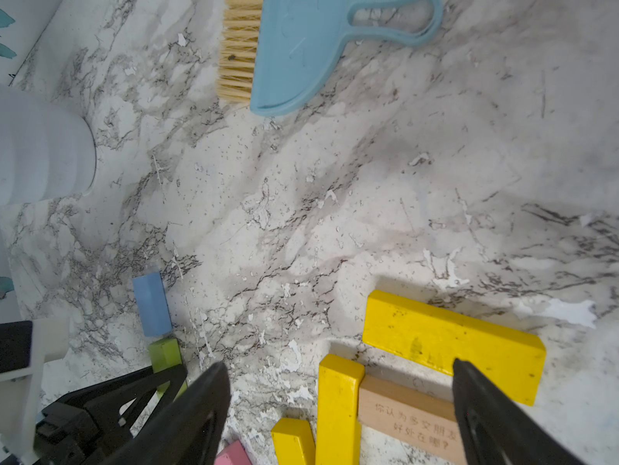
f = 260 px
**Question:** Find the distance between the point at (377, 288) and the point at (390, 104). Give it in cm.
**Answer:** 11 centimetres

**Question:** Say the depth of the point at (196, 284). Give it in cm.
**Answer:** 27 centimetres

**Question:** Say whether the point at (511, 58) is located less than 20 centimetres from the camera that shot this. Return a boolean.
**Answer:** true

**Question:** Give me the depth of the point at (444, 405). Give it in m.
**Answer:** 0.15 metres

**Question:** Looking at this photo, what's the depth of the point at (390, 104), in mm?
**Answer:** 153 millimetres

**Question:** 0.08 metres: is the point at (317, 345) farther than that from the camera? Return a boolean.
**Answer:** true

